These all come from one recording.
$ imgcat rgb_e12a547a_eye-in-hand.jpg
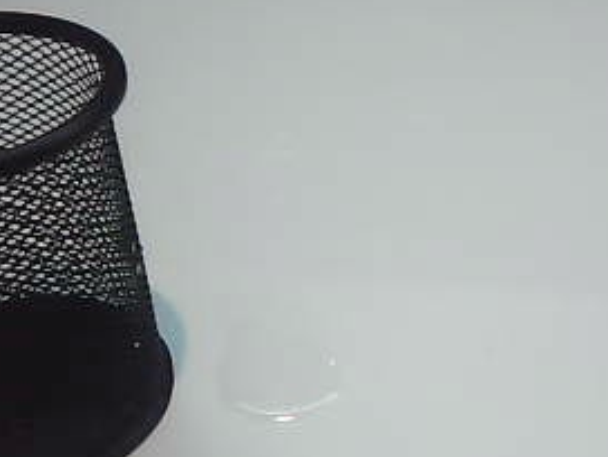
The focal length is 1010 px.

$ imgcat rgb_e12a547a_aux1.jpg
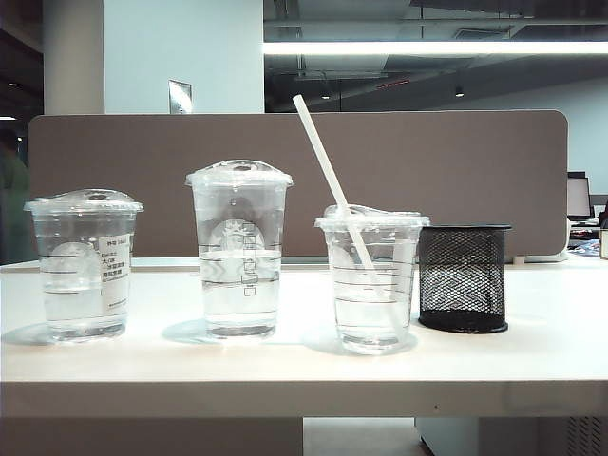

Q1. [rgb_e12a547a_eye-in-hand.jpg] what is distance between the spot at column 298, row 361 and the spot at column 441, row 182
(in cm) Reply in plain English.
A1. They're about 11.5 centimeters apart.

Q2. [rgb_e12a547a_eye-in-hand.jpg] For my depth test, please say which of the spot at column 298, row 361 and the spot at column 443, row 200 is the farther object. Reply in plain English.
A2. The spot at column 443, row 200, it's more distant.

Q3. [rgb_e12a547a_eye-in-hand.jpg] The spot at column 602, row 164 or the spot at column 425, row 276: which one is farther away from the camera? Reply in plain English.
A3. The spot at column 602, row 164 is the more distant one.

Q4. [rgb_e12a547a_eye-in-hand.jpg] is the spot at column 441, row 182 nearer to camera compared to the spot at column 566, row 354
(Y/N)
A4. N

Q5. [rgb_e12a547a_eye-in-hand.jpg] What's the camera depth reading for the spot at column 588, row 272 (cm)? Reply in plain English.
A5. I'd estimate 33.8 centimeters.

